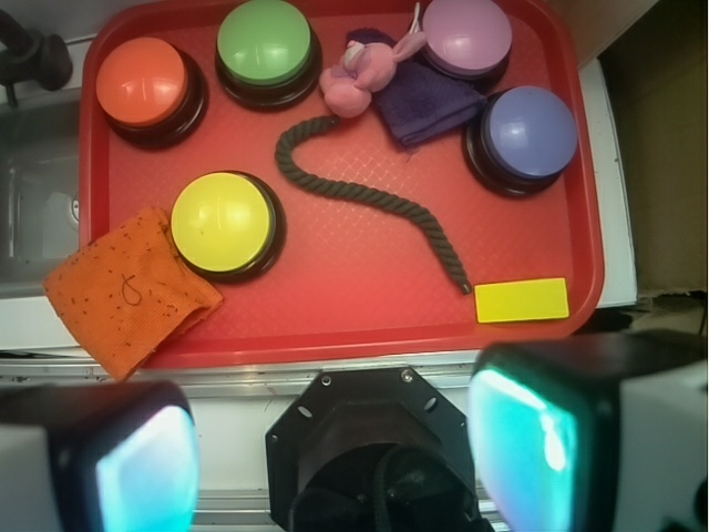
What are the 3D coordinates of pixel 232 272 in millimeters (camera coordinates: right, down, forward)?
(-75, 1, 260)

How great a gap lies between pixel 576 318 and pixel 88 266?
0.378 metres

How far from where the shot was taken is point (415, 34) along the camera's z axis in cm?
24.9

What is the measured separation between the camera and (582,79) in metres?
0.306

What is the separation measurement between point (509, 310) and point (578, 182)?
11.9 cm

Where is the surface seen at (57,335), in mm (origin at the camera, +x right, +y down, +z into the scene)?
(-230, 53, 286)

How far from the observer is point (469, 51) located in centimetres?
26.1

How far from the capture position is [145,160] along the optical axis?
0.960 feet

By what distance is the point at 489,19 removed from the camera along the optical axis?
0.260m

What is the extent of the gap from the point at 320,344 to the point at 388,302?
63 millimetres

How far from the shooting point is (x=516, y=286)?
286 mm

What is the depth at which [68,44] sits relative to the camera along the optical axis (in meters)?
0.300

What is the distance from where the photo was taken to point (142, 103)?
0.860 feet

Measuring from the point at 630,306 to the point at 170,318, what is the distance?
0.376 m

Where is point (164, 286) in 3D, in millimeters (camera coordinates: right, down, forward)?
(-125, 11, 263)

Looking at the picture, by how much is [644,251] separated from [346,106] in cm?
27.9

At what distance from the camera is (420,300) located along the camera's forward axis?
292 mm

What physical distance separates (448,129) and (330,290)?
0.155 m
